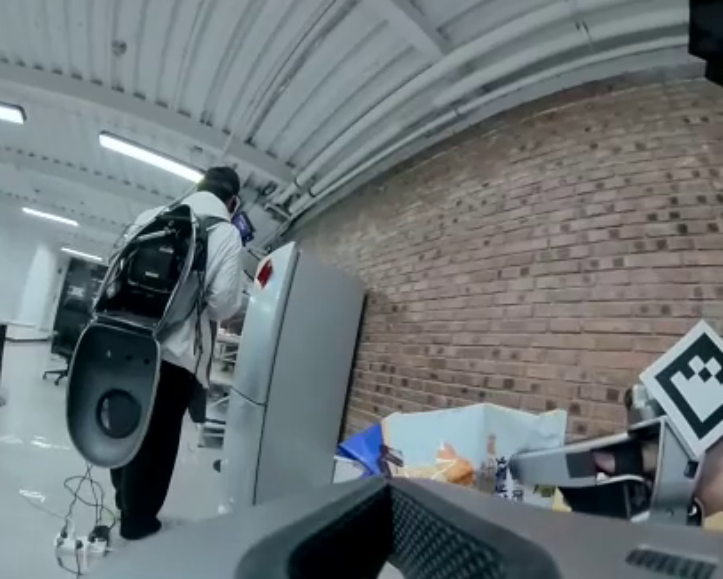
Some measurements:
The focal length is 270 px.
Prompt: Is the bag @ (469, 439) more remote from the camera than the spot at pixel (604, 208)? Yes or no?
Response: no

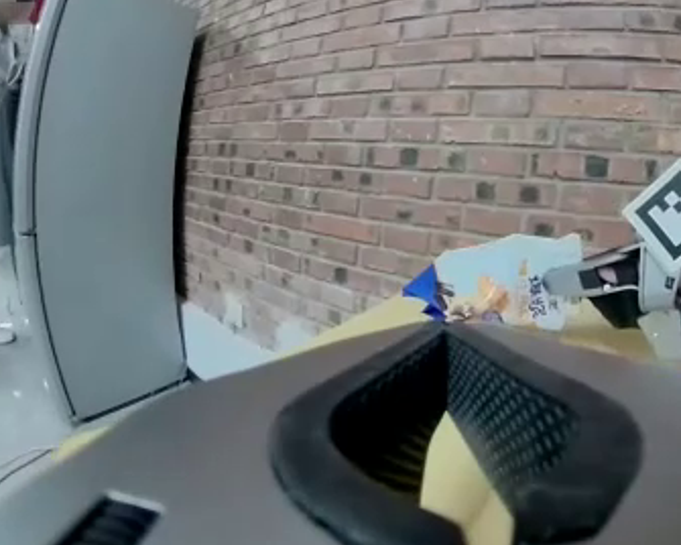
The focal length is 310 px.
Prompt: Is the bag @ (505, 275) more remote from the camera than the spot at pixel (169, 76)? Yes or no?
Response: no

